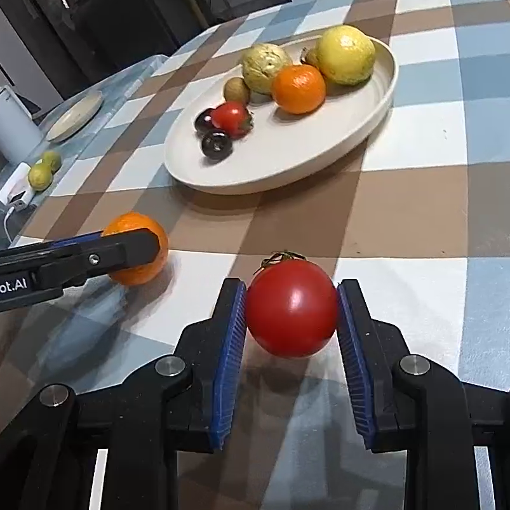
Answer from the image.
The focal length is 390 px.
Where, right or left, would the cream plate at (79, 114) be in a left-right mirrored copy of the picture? right
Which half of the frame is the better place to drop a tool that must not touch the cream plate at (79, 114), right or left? right
